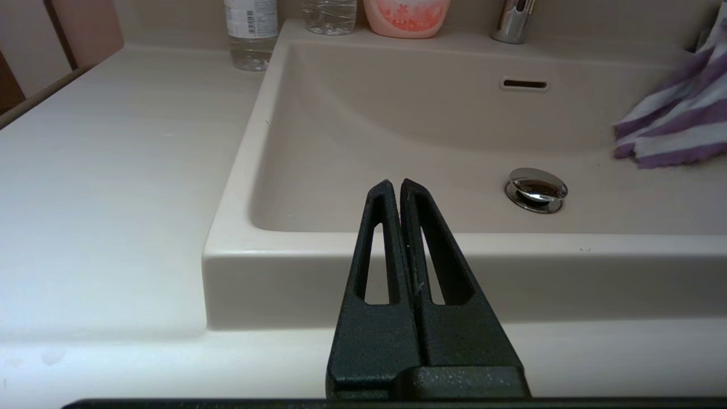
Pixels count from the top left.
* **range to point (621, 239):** 0.192 m
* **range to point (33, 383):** 0.168 m
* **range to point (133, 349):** 0.184 m
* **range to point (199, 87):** 0.409 m
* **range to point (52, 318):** 0.197 m
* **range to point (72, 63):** 0.516 m
